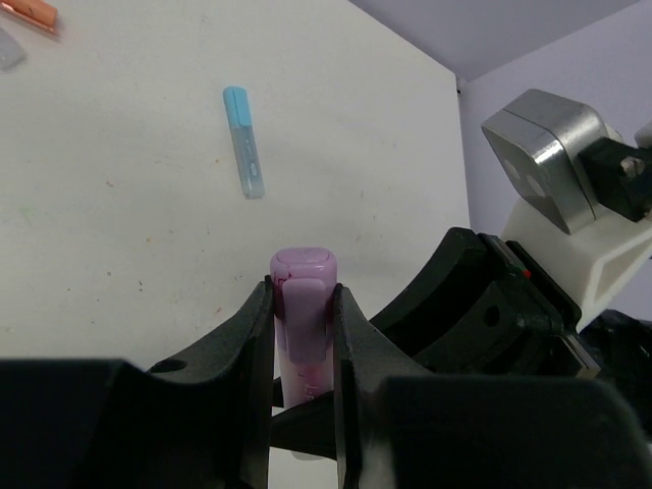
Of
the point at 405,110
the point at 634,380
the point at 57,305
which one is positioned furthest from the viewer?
the point at 405,110

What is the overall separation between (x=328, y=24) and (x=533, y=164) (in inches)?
19.99

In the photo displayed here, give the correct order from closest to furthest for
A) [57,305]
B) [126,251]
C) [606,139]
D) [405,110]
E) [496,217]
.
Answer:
[606,139] < [57,305] < [126,251] < [405,110] < [496,217]

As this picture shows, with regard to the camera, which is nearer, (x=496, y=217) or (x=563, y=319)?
(x=563, y=319)

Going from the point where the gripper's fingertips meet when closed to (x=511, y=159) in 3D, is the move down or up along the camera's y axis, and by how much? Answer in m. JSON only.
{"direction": "up", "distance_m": 0.050}

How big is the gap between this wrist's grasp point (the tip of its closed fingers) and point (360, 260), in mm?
382

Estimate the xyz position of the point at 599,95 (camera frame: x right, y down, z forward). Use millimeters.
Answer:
(451, -249, 646)

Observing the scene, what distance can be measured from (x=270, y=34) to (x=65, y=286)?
0.359 metres

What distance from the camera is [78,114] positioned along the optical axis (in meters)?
0.326

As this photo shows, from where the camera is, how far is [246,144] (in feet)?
1.366

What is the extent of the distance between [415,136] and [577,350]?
573mm

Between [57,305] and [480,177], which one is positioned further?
[480,177]

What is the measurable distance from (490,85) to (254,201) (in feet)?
1.988

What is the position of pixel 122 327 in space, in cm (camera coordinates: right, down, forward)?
(-16.8, 6.7, 32.9)

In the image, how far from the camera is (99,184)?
1.082 ft

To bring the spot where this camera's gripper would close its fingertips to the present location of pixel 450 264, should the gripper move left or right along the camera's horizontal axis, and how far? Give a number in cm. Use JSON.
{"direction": "right", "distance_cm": 5.9}

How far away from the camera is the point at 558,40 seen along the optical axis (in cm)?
69.7

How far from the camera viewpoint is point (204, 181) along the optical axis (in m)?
0.394

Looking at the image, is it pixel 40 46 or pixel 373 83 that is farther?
pixel 373 83

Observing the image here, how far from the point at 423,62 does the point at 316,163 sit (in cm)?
35.6

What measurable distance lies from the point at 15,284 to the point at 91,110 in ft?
0.500

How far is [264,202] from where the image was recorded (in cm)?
43.9

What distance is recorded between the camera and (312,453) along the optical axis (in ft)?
0.574

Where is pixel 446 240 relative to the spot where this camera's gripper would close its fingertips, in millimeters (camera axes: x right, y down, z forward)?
(60, -20, 27)

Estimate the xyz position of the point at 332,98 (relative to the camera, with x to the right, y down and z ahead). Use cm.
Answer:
(1.1, -19.9, 53.2)

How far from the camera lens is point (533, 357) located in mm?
132

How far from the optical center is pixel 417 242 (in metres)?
0.619
